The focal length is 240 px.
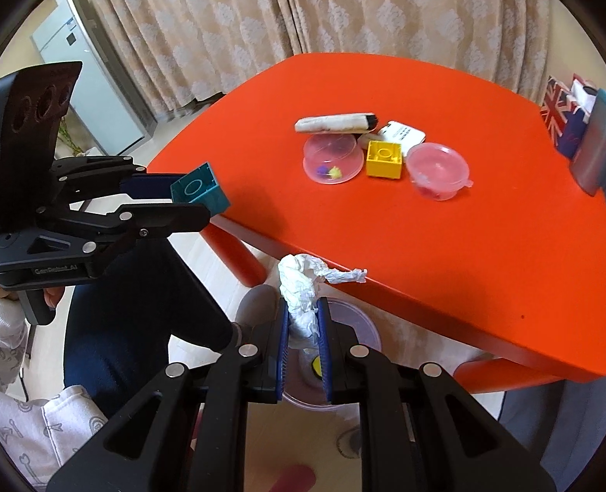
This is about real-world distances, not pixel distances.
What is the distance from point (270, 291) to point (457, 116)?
60.5 cm

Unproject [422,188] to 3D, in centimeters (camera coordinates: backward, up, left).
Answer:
(-18.3, 5.0, -10.2)

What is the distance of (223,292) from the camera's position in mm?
724

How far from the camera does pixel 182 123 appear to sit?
1565 millimetres

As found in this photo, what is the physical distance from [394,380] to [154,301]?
29.7 cm

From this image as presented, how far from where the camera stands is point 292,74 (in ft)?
1.314

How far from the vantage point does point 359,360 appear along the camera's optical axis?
0.073 metres

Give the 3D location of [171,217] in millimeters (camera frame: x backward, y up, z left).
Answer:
(-112, 15, 69)

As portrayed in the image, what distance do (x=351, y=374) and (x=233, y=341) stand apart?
0.463m

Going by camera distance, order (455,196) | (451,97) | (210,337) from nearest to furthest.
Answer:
(455,196), (451,97), (210,337)

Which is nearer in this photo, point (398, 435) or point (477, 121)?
point (398, 435)

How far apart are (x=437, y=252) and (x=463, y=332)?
65 mm

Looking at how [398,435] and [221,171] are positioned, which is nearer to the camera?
[398,435]

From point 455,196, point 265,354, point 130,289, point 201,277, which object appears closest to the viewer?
point 265,354

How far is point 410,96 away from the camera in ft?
0.927

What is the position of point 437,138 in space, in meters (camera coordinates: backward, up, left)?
(-0.225, 0.125, -0.156)

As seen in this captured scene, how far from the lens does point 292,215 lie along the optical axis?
0.679ft

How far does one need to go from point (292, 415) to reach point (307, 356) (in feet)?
0.559

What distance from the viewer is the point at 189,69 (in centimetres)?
112.9

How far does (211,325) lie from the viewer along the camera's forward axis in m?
0.392

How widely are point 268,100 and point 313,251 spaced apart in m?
0.307

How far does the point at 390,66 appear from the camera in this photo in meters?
0.358

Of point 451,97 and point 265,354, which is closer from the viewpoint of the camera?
point 265,354
